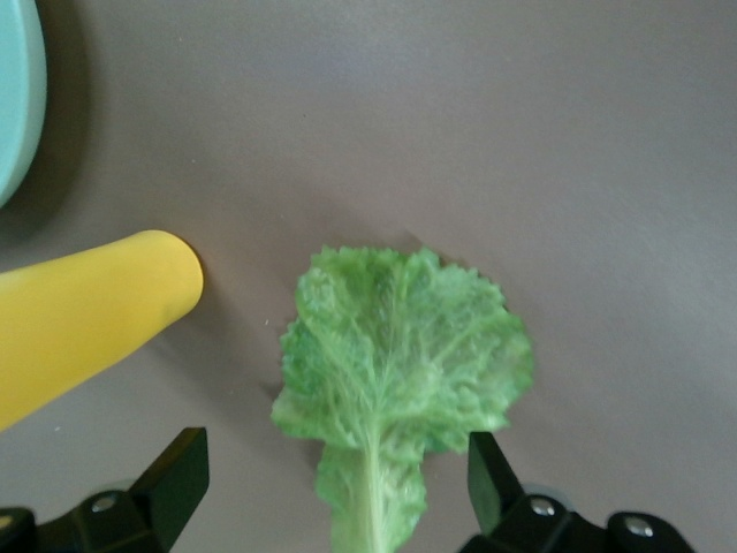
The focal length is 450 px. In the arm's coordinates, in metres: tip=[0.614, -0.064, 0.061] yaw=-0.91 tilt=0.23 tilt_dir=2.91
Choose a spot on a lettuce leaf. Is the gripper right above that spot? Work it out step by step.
Lettuce leaf: at (408, 356)
Where the gripper would land: (362, 387)
Gap right in the image ≈ 0.020 m
Gap up in the image ≈ 0.015 m
Image right, in the arm's axes = (cos(yaw), sin(yaw)) = (cos(-0.91), sin(-0.91)) = (0.614, -0.790)
Image up, in the arm's axes = (-sin(yaw), cos(yaw)) = (0.790, 0.614)
Move = gap right × image right + gap up × image up = 0.020 × (0.614, -0.790) + 0.015 × (0.790, 0.614) = (0.024, -0.007) m
New position = tip + move = (0.614, -0.064) + (0.024, -0.007) = (0.638, -0.071) m
Distance to move = √(0.024² + (-0.007)²) = 0.025 m
Lined up (within 0.02 m)? 0.025 ≥ 0.02, so no
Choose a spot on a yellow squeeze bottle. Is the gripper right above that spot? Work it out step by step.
Yellow squeeze bottle: at (77, 311)
Where the gripper would land: (362, 387)
Gap right in the image ≈ -0.092 m
Gap up in the image ≈ 0.048 m
Image right, in the arm's axes = (cos(yaw), sin(yaw)) = (cos(-0.91), sin(-0.91)) = (0.614, -0.790)
Image up, in the arm's axes = (-sin(yaw), cos(yaw)) = (0.790, 0.614)
Move = gap right × image right + gap up × image up = -0.092 × (0.614, -0.790) + 0.048 × (0.790, 0.614) = (-0.019, 0.102) m
New position = tip + move = (0.614, -0.064) + (-0.019, 0.102) = (0.595, 0.038) m
Distance to move = √((-0.019)² + 0.102²) = 0.104 m
Lined up (within 0.02 m)? 0.104 ≥ 0.02, so no
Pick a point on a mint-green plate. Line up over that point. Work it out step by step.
Mint-green plate: at (21, 39)
Where the gripper would land: (362, 387)
Gap right in the image ≈ -0.136 m
Gap up in the image ≈ 0.148 m
Image right, in the arm's axes = (cos(yaw), sin(yaw)) = (cos(-0.91), sin(-0.91)) = (0.614, -0.790)
Image up, in the arm's axes = (-sin(yaw), cos(yaw)) = (0.790, 0.614)
Move = gap right × image right + gap up × image up = -0.136 × (0.614, -0.790) + 0.148 × (0.790, 0.614) = (0.033, 0.198) m
New position = tip + move = (0.614, -0.064) + (0.033, 0.198) = (0.647, 0.134) m
Distance to move = √(0.033² + 0.198²) = 0.201 m
Already lined up (within 0.02 m)? 0.201 ≥ 0.02, so no
